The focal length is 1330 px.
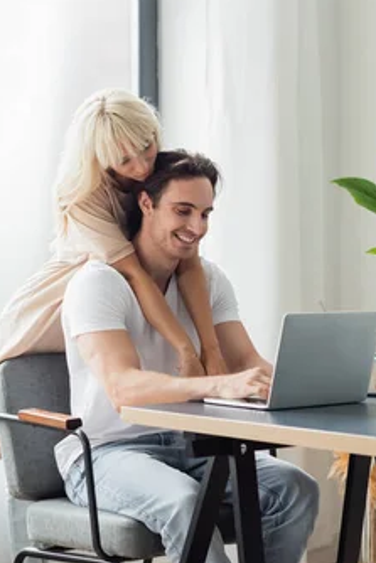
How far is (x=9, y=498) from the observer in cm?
344

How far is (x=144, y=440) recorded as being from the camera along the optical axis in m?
3.04

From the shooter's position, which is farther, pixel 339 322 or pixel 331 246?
pixel 331 246

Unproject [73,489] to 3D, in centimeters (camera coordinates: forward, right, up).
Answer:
(302, -26, -47)

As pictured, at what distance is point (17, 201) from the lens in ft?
13.1

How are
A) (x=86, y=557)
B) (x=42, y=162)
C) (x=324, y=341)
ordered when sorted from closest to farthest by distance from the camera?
(x=324, y=341)
(x=86, y=557)
(x=42, y=162)

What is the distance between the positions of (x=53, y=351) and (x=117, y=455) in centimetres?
46

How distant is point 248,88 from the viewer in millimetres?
4067

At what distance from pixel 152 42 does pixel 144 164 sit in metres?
1.25

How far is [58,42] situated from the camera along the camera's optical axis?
4100mm

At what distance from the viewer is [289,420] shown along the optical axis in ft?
7.82

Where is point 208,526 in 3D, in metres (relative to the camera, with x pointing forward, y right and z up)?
(2.64, 0.04, -0.49)

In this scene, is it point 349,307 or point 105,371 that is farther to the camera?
point 349,307

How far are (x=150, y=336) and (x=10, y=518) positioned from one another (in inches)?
26.9

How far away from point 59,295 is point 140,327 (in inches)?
11.3

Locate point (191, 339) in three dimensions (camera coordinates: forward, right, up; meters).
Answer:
(3.20, 0.01, -0.14)

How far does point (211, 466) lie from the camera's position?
2625 mm

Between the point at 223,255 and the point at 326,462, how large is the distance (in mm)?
753

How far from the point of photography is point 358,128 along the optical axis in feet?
14.3

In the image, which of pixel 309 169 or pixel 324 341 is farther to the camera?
pixel 309 169

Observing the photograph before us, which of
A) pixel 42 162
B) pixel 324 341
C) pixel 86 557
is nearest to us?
pixel 324 341

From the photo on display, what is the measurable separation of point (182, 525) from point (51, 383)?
70cm

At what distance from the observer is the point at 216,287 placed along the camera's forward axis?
3284 millimetres
